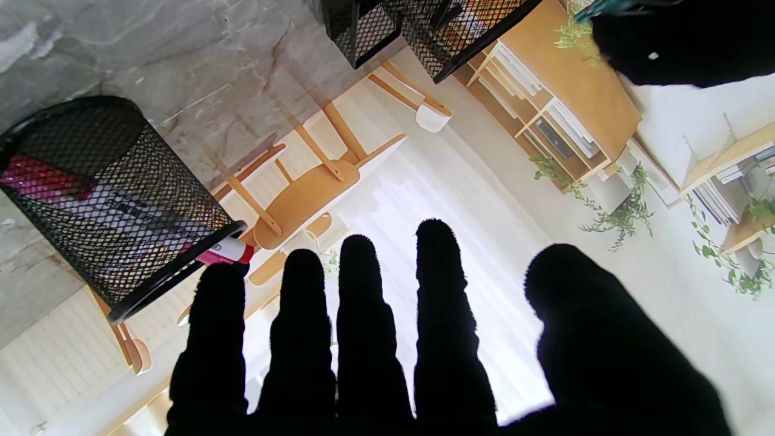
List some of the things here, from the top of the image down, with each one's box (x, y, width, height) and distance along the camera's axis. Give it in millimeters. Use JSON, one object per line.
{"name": "black mesh pen holder", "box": [322, 0, 80, 68], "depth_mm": 245}
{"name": "black mesh desk organizer", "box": [322, 0, 219, 83], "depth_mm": 246}
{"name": "black mesh pen holder", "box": [383, 0, 158, 84], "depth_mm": 246}
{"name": "wooden bookshelf", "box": [453, 0, 189, 180], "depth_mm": 555}
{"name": "black mesh pen holder", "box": [0, 96, 246, 227], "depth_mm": 172}
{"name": "green potted plant", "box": [530, 157, 123, 95], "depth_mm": 518}

